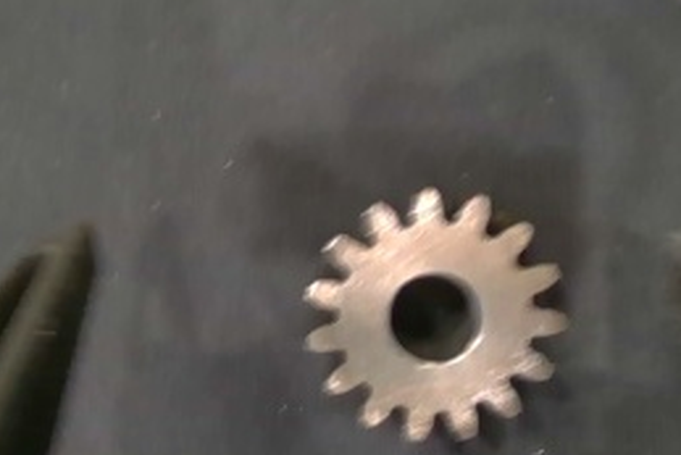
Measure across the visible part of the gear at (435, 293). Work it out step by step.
Actual span ≈ 4.1 cm
Edges: (429, 190), (442, 413)
Span in the image = √((442 − 429)² + (413 − 190)²) = 223 px
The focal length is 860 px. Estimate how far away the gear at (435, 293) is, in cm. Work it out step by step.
Depth = focal length × actual span ÷ span in the image = 860 × 4.1 ÷ 223 = 15.8 cm
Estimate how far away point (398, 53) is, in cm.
15.7
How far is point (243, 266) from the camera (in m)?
0.165
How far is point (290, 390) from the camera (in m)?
0.169
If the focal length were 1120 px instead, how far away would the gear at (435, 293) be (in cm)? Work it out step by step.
Depth = focal length × actual span ÷ span in the image = 1120 × 4.1 ÷ 223 = 20.6 cm
